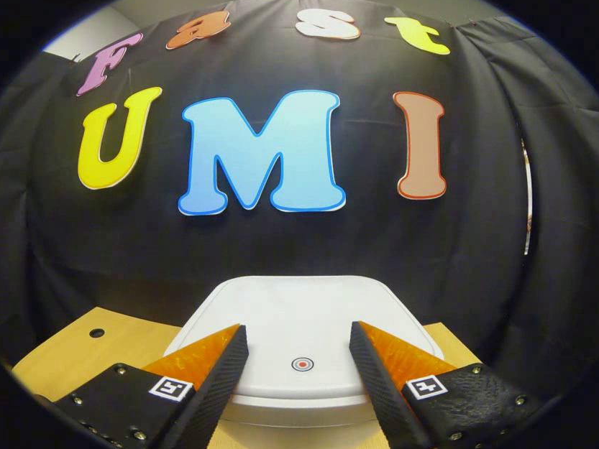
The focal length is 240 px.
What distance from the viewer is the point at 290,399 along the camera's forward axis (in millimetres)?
94

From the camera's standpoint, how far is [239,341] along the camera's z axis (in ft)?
0.400

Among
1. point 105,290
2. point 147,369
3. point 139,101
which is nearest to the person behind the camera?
point 147,369

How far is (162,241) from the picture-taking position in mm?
450

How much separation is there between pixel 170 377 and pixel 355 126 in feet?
1.676

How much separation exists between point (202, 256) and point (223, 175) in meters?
0.198

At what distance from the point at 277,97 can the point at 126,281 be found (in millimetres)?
632

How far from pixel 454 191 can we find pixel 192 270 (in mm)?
650

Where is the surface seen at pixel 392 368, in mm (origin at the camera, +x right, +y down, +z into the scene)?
(46, 78, 83)

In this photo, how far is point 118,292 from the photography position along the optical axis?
468 mm

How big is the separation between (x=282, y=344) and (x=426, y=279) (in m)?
0.492

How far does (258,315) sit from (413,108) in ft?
1.850

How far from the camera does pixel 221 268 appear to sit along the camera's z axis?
46.0 centimetres

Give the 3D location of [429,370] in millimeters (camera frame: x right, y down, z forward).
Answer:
(62, 77, 74)

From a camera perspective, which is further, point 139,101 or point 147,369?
point 139,101

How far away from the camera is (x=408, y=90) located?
428 millimetres

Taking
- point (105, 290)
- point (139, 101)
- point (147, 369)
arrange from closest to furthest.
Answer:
point (147, 369) → point (139, 101) → point (105, 290)

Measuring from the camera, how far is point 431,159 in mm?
448

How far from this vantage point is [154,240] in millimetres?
449

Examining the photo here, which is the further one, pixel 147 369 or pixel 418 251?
pixel 418 251

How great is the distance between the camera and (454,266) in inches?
19.64

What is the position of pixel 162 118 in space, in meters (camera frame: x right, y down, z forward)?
(-0.319, -0.289, 0.415)
